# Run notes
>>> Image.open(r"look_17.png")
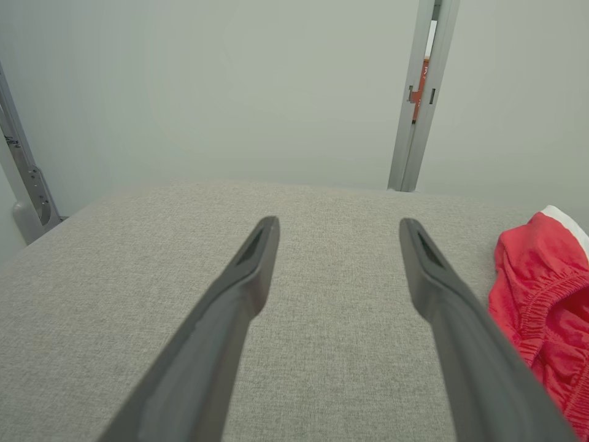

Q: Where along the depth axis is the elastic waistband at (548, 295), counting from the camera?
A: ~21cm
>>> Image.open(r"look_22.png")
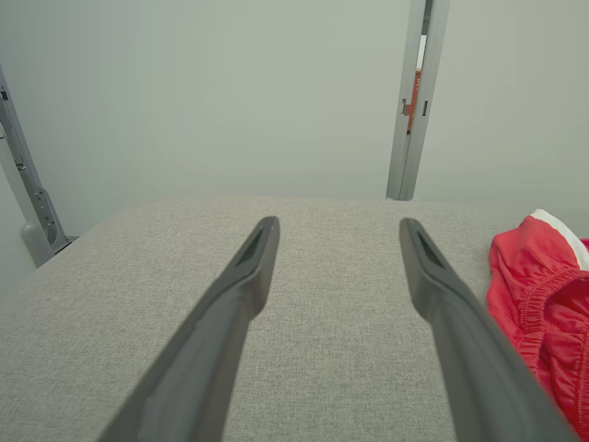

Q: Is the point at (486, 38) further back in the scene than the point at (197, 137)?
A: No
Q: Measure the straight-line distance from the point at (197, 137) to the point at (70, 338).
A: ~61cm
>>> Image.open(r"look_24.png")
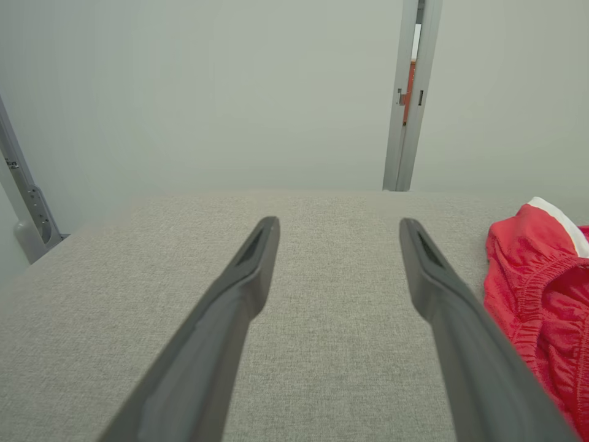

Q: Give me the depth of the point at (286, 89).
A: ~71cm
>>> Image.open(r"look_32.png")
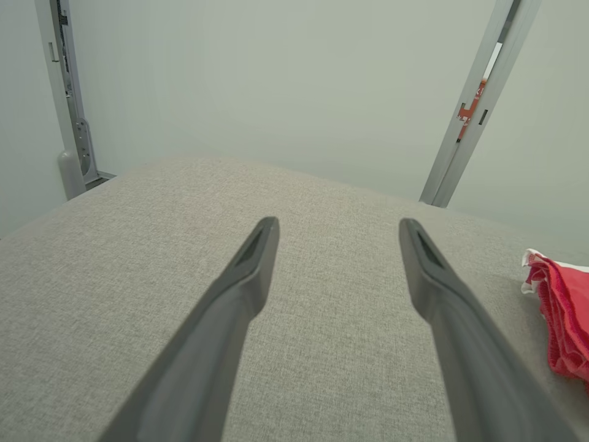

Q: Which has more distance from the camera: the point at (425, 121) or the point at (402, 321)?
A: The point at (425, 121)
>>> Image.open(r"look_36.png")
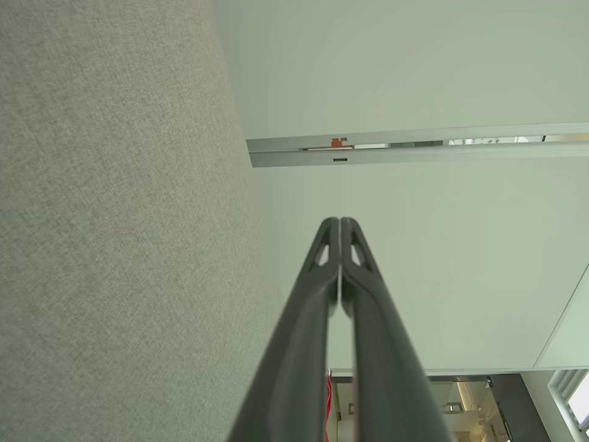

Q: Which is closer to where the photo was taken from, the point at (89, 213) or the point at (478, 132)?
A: The point at (89, 213)
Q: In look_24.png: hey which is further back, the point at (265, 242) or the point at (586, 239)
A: The point at (586, 239)
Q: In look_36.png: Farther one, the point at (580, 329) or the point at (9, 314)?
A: The point at (580, 329)
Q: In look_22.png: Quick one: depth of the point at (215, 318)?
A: ~7cm
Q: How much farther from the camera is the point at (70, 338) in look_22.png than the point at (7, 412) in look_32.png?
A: 9cm
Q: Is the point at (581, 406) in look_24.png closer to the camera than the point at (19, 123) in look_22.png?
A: Yes
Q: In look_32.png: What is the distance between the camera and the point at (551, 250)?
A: ~39cm
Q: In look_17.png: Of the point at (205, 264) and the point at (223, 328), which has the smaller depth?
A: The point at (223, 328)
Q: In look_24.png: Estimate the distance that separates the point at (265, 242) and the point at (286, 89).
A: ~69cm
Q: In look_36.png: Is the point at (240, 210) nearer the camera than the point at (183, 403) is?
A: No
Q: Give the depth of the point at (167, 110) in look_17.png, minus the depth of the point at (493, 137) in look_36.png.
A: 11cm
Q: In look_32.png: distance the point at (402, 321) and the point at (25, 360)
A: ~27cm
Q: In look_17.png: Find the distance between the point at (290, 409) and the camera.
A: ~20cm
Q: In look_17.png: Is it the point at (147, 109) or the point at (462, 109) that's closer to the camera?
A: The point at (462, 109)
